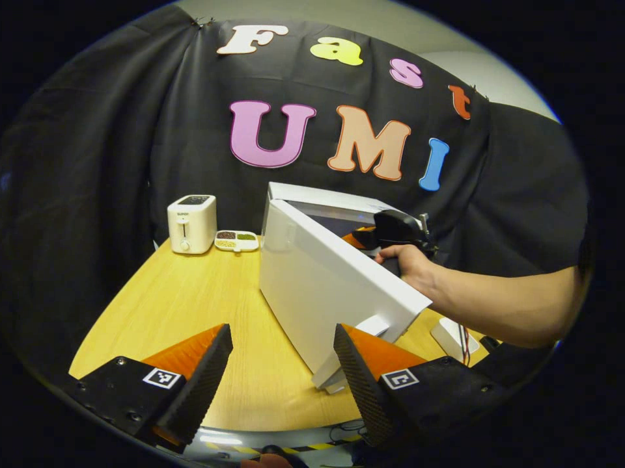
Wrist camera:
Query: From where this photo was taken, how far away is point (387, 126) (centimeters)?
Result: 71.7
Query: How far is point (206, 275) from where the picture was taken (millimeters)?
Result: 454
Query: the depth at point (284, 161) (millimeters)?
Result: 711
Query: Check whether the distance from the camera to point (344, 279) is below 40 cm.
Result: Yep
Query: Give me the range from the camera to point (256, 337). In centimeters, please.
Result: 31.7
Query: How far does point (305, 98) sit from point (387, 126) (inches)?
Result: 13.8
